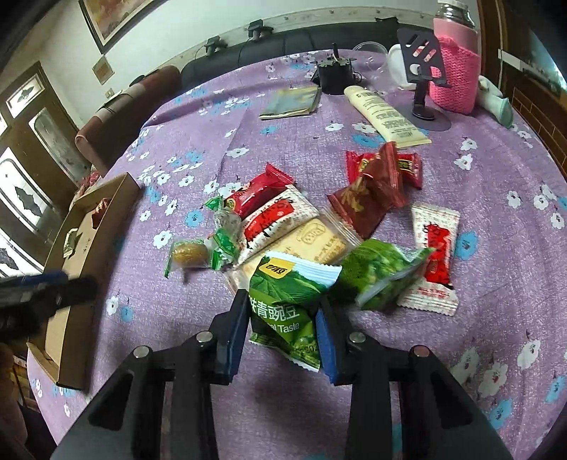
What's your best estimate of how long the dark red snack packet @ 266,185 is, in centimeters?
5.2 centimeters.
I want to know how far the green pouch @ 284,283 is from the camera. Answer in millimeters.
I'd estimate 97 millimeters.
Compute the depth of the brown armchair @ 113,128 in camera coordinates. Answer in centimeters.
I'd estimate 90.4 centimeters.
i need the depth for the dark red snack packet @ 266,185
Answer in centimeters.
I'd estimate 17.3 centimeters.
